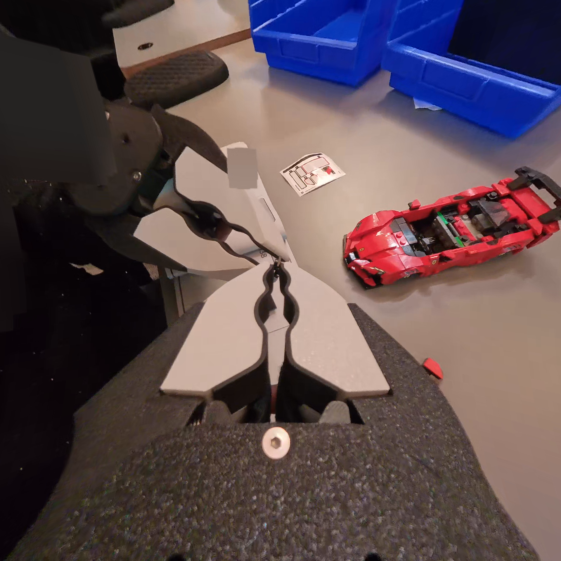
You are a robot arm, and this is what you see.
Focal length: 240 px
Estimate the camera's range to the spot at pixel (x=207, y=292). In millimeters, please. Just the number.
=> 236
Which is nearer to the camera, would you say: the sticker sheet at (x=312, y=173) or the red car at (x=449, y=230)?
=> red car
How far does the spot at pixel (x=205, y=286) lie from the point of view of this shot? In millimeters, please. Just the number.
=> 240
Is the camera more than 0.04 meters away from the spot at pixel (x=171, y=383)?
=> yes
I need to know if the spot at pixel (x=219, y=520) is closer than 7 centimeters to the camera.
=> yes
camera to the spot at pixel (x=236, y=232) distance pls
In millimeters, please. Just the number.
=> 268
